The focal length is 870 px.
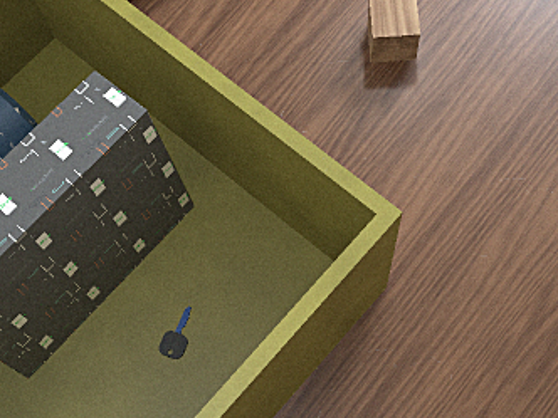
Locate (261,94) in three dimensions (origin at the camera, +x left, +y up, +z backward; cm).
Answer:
(1.6, 10.3, -79.7)

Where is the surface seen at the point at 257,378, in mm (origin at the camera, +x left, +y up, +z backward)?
(13, -106, -538)

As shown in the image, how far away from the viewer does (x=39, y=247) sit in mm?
608

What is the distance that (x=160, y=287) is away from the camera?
731 mm

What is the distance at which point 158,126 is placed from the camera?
31.00 inches

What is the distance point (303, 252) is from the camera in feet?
2.412

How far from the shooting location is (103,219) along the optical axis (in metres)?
0.650

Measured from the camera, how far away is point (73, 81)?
2.657 feet

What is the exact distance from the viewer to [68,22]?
753mm

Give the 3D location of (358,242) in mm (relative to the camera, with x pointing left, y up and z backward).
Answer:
(-51, -22, -559)

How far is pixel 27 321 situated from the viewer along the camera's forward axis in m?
0.651

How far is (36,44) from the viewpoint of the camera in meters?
0.812
